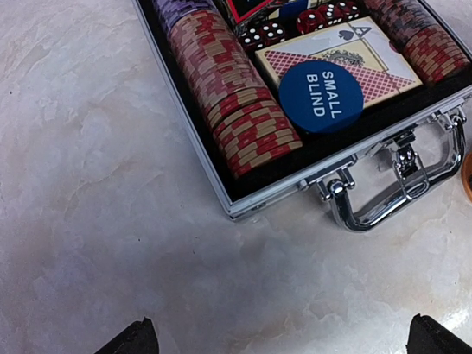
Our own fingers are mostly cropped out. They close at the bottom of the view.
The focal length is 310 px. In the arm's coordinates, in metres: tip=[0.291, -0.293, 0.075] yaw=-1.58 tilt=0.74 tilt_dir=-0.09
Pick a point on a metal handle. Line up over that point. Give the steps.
Metal handle: pixel (410, 187)
Where the gripper would land: (271, 314)
Gap right in the picture ≈ 0.082 m
Gap up in the picture ≈ 0.069 m
Picture right, in the arm's axes = (cos(yaw), sin(yaw)) = (cos(-1.58), sin(-1.58)) = (-0.009, -1.000)
Picture up, in the arm's axes = (-sin(yaw), cos(yaw)) = (1.000, -0.009)
Move = gap right * picture right + gap up * picture up = 0.082 * (-0.009, -1.000) + 0.069 * (1.000, -0.009) = (0.068, -0.083) m
Target = tip + move = (0.291, -0.293) + (0.068, -0.083) = (0.359, -0.376) m
Distance to move = sqrt(0.068^2 + (-0.083)^2) = 0.107 m
Lined up before moving (within 0.02 m)? 0.107 >= 0.02, so no
